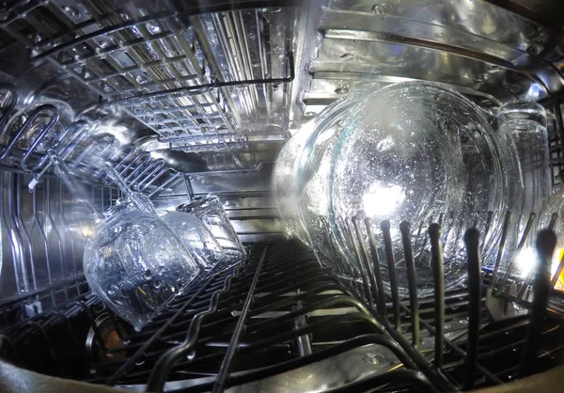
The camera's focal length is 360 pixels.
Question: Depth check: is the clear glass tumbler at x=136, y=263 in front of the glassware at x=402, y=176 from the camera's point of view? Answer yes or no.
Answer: Yes.

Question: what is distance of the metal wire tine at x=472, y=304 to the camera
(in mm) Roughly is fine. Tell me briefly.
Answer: About 142 mm from the camera.

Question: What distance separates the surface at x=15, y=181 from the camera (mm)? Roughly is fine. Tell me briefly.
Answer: 329 mm from the camera.

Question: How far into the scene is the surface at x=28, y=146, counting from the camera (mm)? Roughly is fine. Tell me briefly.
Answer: Approximately 315 mm.

